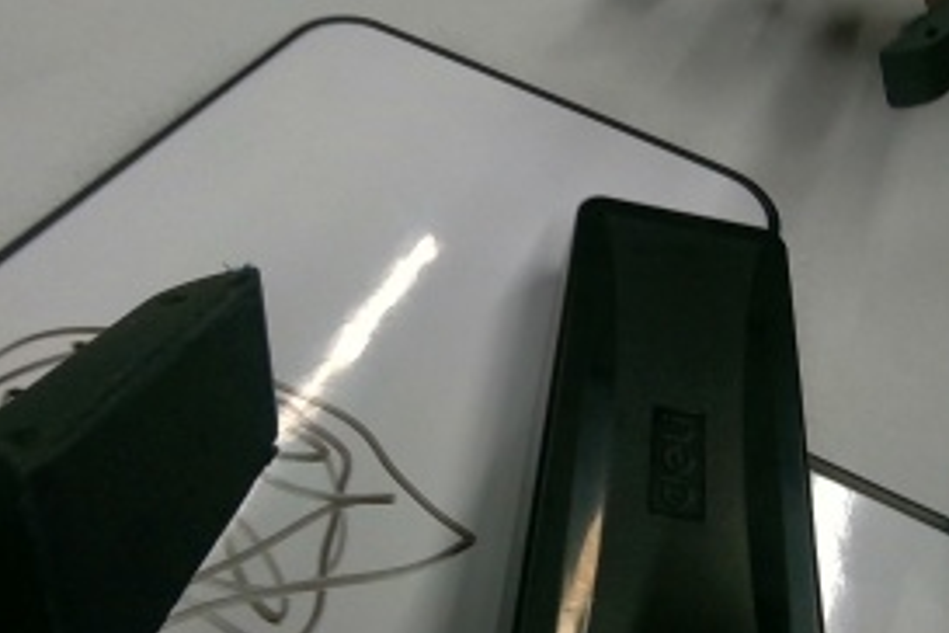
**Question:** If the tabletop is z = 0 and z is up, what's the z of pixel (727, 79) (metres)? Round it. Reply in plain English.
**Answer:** It's 0.00 metres up.

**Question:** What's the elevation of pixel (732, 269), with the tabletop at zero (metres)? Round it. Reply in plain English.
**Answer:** It's 0.03 metres up.

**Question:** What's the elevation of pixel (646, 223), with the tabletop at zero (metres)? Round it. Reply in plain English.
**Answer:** Its height is 0.03 metres.

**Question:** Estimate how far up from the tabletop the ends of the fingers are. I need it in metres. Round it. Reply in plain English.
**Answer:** The drop is 0.06 metres.

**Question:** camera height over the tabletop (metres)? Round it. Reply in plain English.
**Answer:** It's 0.15 metres up.

